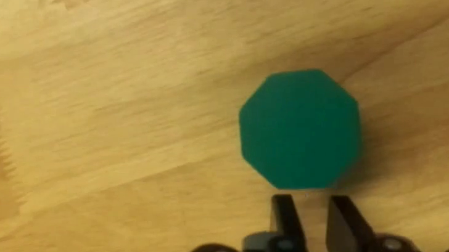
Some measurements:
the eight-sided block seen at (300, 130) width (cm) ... 4
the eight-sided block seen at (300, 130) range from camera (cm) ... 14
